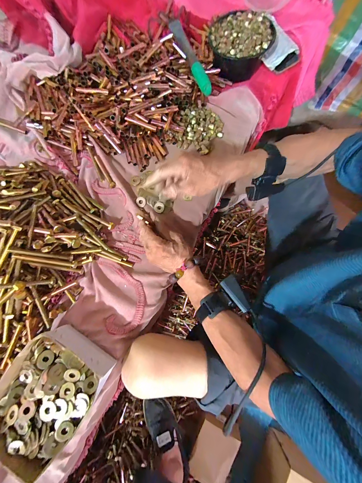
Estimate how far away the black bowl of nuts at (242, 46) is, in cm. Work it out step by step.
Edges: (241, 10), (241, 82)
Actual span parallel to the image plane ≈ 19.5 cm
Span in pixels = 82 − 10 = 72 px
Focal length ≈ 190 px
Depth = focal length × actual span ÷ span in pixels = 190 × 19.5 ÷ 72 = 51.5 cm
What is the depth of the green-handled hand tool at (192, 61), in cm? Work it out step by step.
Edges: (171, 19), (210, 95)
Actual span parallel to the image plane ≈ 22.0 cm
Span in pixels = √((210 − 171)² + (95 − 19)²) = 85 px
Depth = focal length × actual span ÷ span in pixels = 190 × 22.0 ÷ 85 = 49.2 cm
